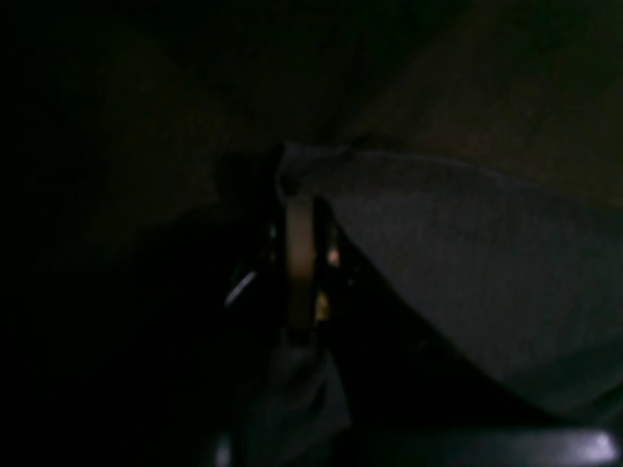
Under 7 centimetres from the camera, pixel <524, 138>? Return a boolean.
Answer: false
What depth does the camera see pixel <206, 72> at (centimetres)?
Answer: 10.0 centimetres
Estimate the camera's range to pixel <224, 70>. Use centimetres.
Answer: 10.2 centimetres
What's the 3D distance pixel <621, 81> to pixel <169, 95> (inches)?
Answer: 8.1 inches
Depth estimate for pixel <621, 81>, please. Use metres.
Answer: 0.174 metres
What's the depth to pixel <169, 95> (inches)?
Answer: 3.8 inches
